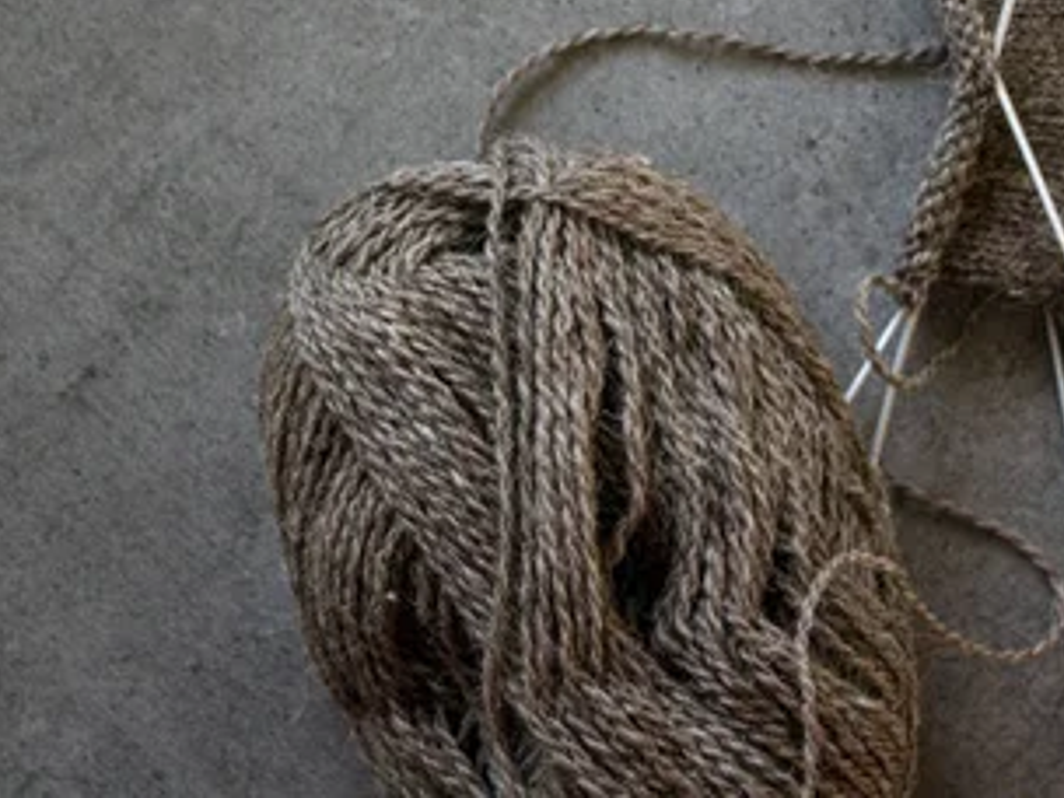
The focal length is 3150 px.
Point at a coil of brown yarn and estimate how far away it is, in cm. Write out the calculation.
Location: (579, 498)
Endpoints: (341, 211), (831, 792)
Apparent size = sqrt((831 - 341)**2 + (792 - 211)**2) = 760 px
Real size ~ 15.4 cm
Distance from the camera = focal length * real size / apparent size = 3150 * 15.4 / 760 = 63.8 cm
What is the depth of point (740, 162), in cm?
71.0
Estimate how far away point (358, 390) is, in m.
0.636
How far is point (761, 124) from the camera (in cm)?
71.0
